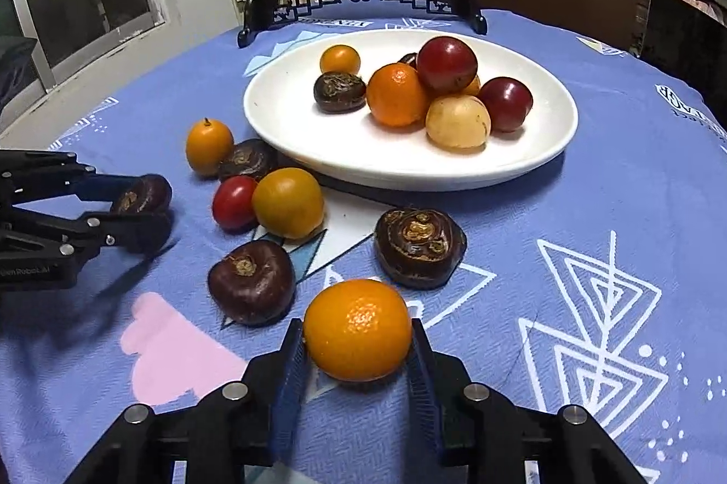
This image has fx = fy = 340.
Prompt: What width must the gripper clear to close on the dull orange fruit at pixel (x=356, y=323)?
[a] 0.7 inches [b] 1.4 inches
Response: [b]

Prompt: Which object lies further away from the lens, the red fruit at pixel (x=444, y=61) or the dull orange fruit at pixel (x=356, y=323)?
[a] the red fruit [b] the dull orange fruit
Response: [a]

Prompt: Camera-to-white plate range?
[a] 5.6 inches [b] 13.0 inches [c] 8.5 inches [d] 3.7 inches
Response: [c]

